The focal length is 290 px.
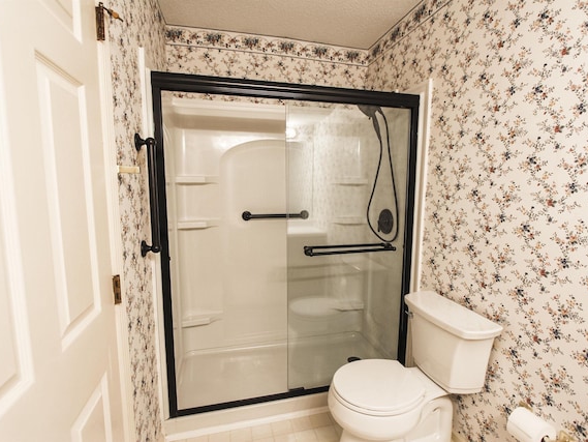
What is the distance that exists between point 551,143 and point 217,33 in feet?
7.01

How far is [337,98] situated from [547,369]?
1.53 metres

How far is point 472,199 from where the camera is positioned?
4.44 ft

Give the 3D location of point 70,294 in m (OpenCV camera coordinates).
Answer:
(-0.54, 0.18, 0.71)

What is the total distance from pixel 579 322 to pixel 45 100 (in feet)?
5.44

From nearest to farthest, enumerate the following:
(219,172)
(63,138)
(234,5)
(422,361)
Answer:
(63,138), (422,361), (234,5), (219,172)

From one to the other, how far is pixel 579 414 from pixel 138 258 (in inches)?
68.6

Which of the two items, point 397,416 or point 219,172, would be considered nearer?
point 397,416

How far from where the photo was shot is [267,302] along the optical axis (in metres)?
2.51

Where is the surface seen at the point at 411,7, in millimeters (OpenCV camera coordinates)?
(713, -1284, 1704)

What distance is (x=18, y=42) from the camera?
528 millimetres

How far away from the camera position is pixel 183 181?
86.7 inches

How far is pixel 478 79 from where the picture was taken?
130 cm

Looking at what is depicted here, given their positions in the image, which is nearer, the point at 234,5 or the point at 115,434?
the point at 115,434

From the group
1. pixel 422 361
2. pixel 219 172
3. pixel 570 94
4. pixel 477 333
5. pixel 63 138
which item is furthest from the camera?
pixel 219 172

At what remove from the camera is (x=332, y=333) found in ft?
6.23

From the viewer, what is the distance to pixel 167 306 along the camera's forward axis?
1550 millimetres

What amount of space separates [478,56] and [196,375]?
99.0 inches

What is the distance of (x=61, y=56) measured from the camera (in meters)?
0.67

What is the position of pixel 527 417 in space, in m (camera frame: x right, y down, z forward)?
(0.89, 0.74, 1.06)

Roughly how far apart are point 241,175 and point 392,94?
1.29m

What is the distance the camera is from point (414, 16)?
1.72 meters

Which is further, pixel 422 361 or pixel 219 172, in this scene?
pixel 219 172
